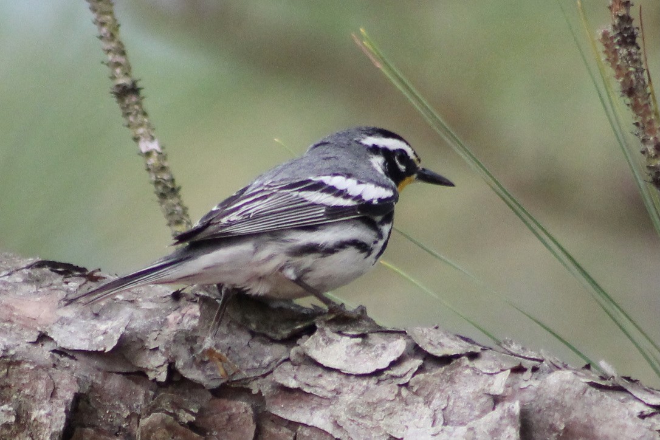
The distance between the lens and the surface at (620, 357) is 36.2 centimetres.
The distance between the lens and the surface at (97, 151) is 34.7 centimetres.
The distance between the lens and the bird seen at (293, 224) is 34.9 centimetres.
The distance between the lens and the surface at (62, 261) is 33.3 centimetres.
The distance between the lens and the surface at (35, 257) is 32.9 centimetres.
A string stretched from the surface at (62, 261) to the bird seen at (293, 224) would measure 7.2 centimetres.
